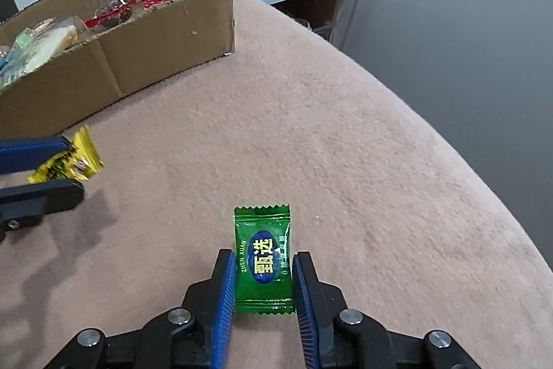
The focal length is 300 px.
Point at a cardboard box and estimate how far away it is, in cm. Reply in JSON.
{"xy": [175, 37], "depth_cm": 18.5}
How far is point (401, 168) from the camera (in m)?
0.174
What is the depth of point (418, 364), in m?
0.061
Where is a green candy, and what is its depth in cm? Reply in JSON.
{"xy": [264, 285], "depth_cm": 11.8}
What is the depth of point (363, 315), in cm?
7.8
